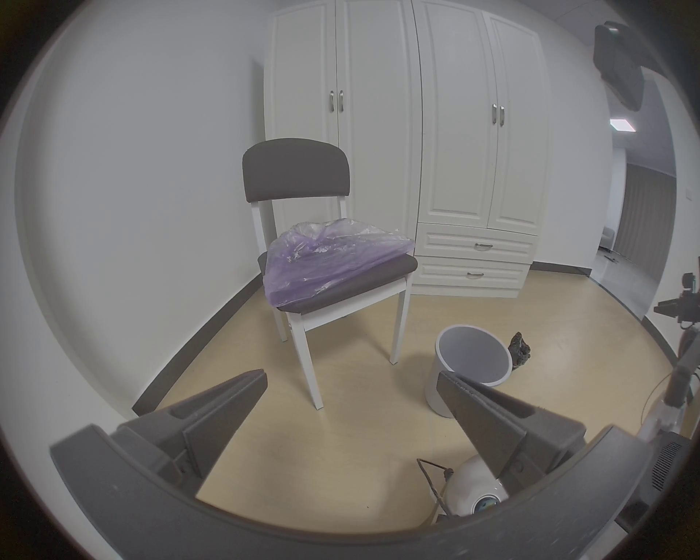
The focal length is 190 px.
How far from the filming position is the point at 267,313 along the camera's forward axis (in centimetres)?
100.3

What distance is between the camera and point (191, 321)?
0.70 meters

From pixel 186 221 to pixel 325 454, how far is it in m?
1.02

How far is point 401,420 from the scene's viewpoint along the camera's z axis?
1.636ft

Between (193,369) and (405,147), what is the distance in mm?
1394

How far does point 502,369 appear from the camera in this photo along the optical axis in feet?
1.33

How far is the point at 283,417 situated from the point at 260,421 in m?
0.08

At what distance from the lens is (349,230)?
55.5 cm

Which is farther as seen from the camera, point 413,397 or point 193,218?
point 193,218

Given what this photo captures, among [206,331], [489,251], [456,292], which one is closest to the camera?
[206,331]

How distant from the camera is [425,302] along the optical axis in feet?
3.51

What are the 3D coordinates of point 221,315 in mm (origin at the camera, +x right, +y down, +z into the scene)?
(-685, 188, 888)

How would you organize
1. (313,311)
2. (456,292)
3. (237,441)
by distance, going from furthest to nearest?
(456,292) → (237,441) → (313,311)

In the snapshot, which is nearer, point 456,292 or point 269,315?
point 269,315

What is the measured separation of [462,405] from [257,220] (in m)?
0.67

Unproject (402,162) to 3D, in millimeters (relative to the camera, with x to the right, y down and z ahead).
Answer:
(253, -563, 794)

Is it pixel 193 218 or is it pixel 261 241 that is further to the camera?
pixel 193 218

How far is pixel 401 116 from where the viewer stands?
683 mm

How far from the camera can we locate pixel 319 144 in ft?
1.90

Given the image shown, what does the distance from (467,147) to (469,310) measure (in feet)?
2.83

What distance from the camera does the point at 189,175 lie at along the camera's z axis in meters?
0.60

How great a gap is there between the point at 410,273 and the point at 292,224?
76.1 centimetres

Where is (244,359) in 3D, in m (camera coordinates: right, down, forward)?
(-0.451, 0.339, 0.718)
